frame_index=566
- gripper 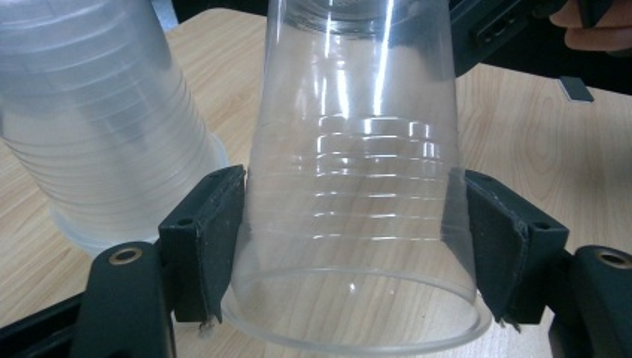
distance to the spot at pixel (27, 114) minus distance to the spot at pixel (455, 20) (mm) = -37
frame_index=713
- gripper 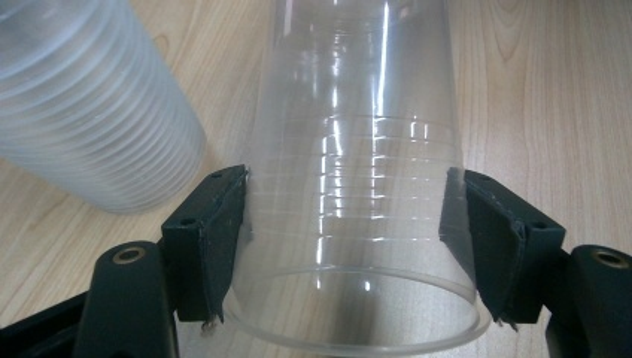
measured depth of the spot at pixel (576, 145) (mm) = 173
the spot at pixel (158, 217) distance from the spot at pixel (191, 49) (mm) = 115
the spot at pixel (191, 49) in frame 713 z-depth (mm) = 211
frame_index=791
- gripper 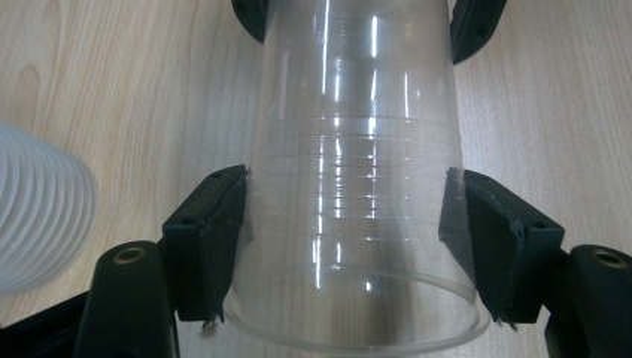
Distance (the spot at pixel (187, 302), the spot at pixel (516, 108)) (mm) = 158
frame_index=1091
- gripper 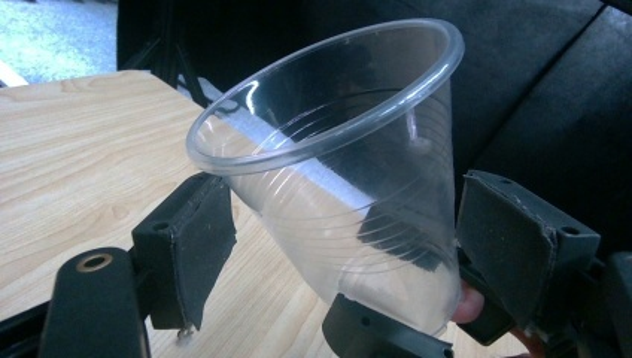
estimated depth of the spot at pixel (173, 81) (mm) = 1340
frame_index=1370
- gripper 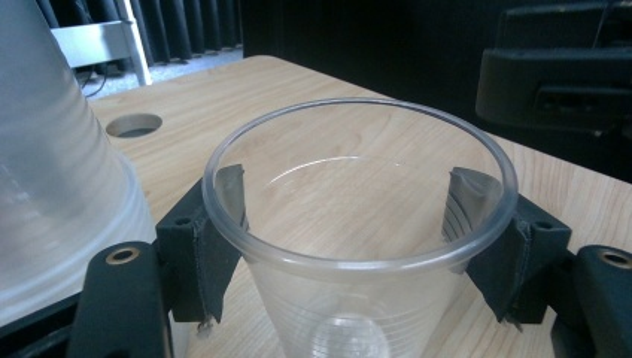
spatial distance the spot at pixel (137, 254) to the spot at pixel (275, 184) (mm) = 62
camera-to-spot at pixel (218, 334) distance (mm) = 159
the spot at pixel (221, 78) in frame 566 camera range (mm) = 366
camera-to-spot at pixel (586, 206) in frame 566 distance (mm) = 242
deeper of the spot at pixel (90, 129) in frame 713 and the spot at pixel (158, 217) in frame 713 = spot at pixel (158, 217) in frame 713
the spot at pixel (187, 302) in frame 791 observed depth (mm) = 73
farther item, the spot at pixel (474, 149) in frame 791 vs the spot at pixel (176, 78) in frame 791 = spot at pixel (176, 78) in frame 791
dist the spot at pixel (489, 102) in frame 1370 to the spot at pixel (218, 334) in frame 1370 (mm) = 157
